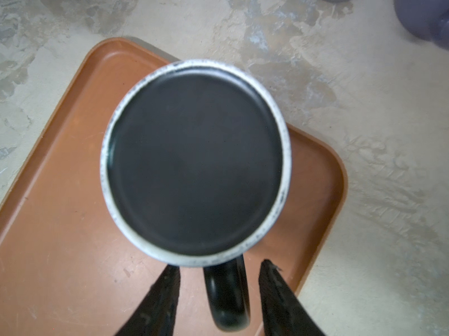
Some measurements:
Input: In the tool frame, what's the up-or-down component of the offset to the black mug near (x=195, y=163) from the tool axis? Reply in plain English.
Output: I'd say 5.3 cm up.
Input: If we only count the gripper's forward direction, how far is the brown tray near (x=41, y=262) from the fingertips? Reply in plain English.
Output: It's 6.6 cm.
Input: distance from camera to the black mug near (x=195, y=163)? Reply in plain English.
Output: The black mug near (x=195, y=163) sits about 7.8 cm away.
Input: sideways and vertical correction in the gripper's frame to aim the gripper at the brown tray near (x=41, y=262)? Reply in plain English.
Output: Aligning the claw with the brown tray near (x=41, y=262) in the tool frame takes 17.4 cm to the left and 7.6 cm down.
